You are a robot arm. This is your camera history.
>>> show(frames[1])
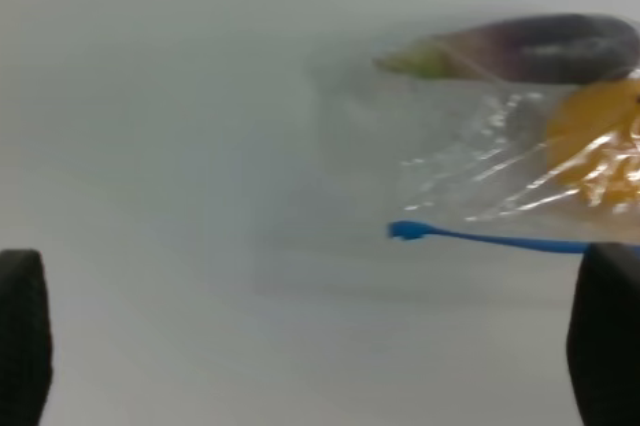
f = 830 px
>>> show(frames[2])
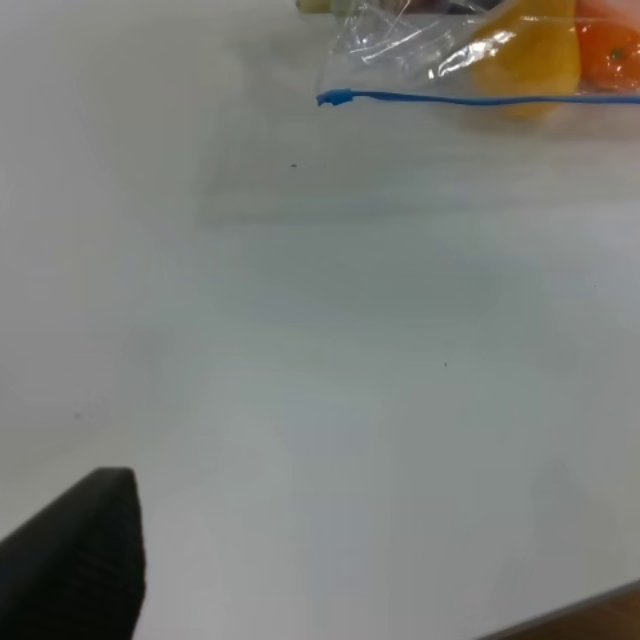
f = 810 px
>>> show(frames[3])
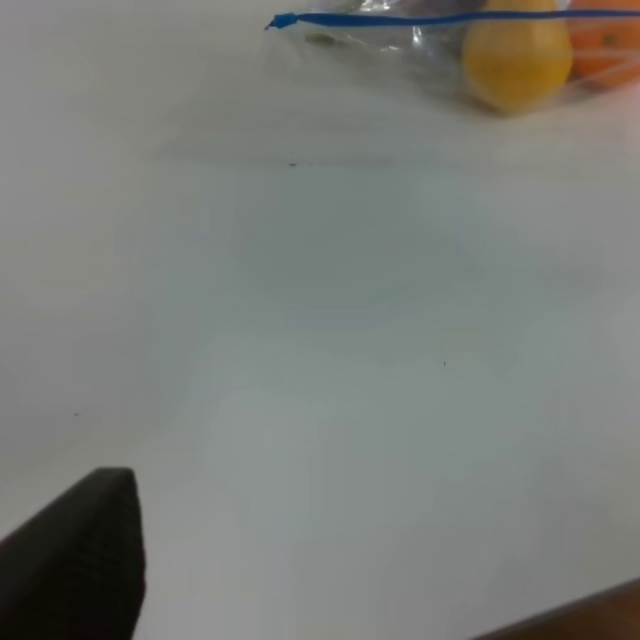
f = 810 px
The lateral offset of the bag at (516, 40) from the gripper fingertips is 0.08 m to the right.
